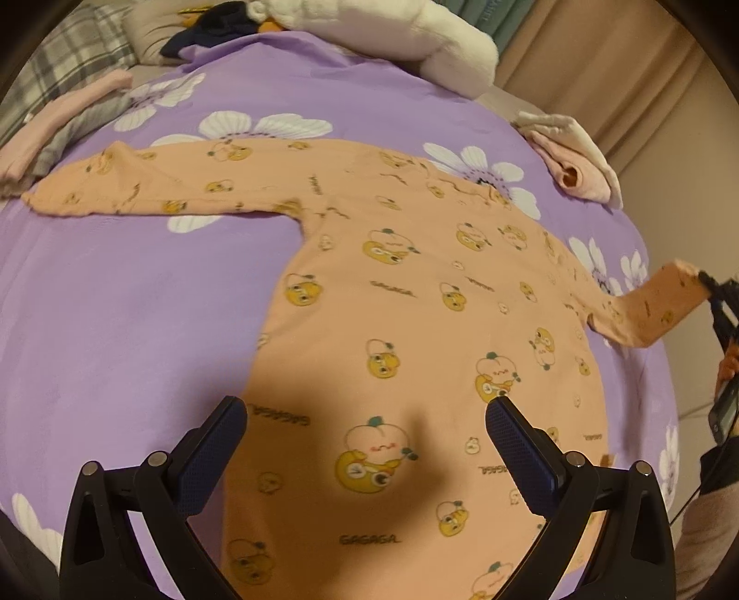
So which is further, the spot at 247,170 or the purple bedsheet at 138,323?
the spot at 247,170

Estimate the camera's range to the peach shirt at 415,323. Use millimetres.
198 millimetres

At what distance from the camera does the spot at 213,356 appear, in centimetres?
14.6 centimetres

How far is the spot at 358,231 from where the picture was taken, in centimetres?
22.0 centimetres

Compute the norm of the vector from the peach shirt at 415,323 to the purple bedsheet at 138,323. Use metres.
0.188 metres

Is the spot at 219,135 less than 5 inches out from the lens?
no

